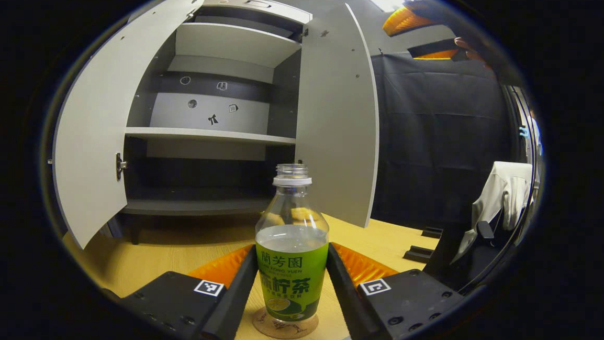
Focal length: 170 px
Guess how far point (319, 165) is from the lens. 40.2 centimetres
Report the depth value at point (203, 91). 52.2 centimetres
Give me the depth of the wooden table at (166, 248). 28.5 centimetres
What's the camera depth reading for point (159, 155)? 43.2 centimetres
How far back from the lens is point (363, 53)? 27.0 centimetres
